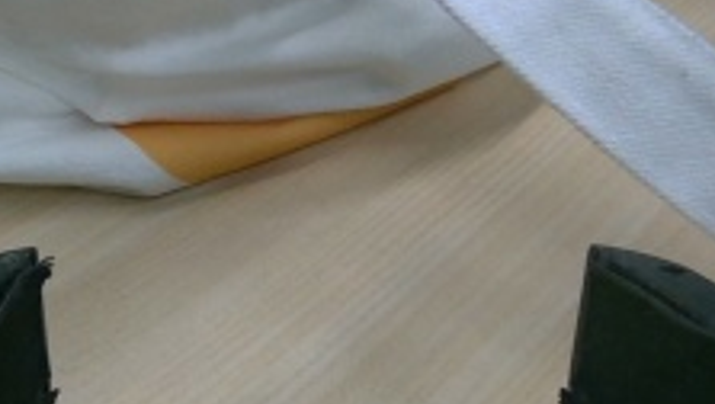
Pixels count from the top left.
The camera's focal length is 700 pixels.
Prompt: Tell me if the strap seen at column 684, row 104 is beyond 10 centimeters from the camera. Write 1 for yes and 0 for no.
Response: 1

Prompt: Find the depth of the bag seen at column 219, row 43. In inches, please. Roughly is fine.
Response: The camera is 6 inches from the bag seen at column 219, row 43.

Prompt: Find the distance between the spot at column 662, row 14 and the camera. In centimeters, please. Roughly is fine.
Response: I'd estimate 14 centimeters.

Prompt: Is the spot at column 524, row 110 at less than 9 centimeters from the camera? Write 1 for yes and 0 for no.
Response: 0

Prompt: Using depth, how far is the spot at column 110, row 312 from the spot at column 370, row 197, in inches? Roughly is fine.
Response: The distance is about 3 inches.

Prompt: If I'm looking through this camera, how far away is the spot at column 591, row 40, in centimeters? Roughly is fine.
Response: The depth is 13 centimeters.

